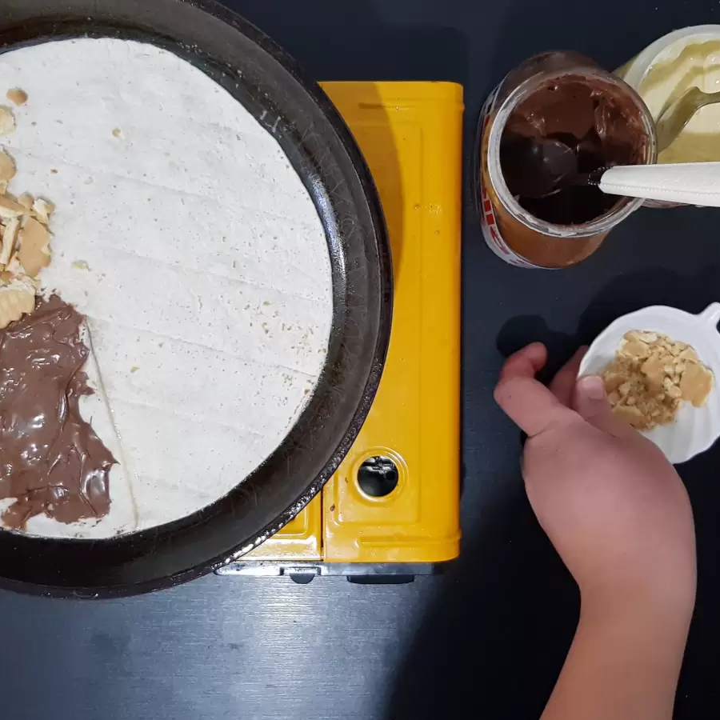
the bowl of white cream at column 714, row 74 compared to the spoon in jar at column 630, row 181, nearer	The spoon in jar.
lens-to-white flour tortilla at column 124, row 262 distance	42.6 centimetres.
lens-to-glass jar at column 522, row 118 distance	45.6 centimetres.
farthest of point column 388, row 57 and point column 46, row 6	Point column 388, row 57.
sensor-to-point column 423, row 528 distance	47.5 centimetres.
